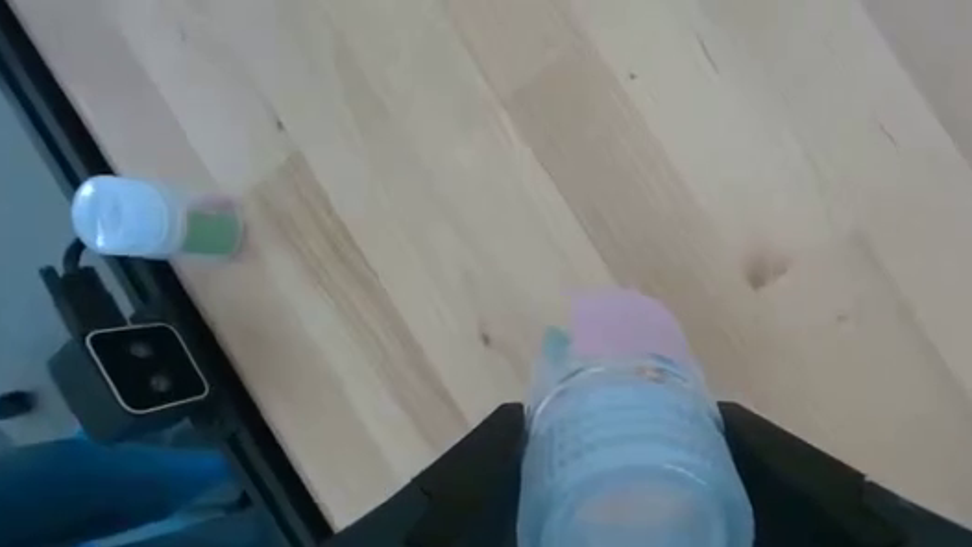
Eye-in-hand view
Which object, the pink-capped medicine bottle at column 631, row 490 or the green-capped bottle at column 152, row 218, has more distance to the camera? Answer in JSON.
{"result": "green-capped bottle"}

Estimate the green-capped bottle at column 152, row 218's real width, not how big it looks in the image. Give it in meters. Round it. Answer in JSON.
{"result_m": 0.03}

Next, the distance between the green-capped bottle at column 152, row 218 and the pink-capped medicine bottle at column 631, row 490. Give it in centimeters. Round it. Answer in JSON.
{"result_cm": 26}

